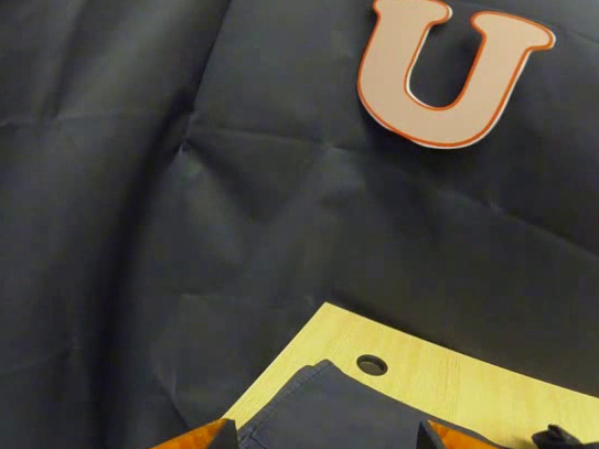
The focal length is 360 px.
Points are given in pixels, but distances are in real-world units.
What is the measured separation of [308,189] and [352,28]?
36.9 cm

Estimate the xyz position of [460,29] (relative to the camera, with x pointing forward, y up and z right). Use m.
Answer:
(0.473, 0.394, 0.256)

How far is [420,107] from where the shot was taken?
53.9cm

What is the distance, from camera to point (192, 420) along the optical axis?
796 millimetres

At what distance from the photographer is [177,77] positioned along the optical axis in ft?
1.81

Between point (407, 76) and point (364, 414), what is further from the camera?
point (407, 76)

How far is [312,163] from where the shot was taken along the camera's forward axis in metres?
0.65

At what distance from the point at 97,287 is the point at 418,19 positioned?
0.79m

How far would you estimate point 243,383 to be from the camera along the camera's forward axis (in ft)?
2.61

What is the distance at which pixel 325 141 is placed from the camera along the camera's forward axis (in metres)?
0.63

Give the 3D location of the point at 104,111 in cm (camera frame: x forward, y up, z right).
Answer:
(46.4, 20.8, -30.1)

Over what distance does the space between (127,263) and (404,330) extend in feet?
1.91

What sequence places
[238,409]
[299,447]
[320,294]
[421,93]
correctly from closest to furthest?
[299,447] < [238,409] < [421,93] < [320,294]

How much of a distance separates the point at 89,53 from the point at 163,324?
0.66 m

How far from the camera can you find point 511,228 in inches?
20.54

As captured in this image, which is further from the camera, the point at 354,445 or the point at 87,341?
the point at 87,341

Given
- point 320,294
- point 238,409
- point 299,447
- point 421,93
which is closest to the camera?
point 299,447

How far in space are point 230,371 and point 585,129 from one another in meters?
0.94

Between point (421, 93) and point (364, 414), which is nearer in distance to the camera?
point (364, 414)

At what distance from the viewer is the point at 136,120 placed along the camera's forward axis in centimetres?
52.2

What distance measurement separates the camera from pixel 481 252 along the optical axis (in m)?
0.56

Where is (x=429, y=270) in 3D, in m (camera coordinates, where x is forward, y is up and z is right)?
(0.616, -0.093, 0.241)

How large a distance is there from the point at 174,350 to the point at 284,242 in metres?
0.41
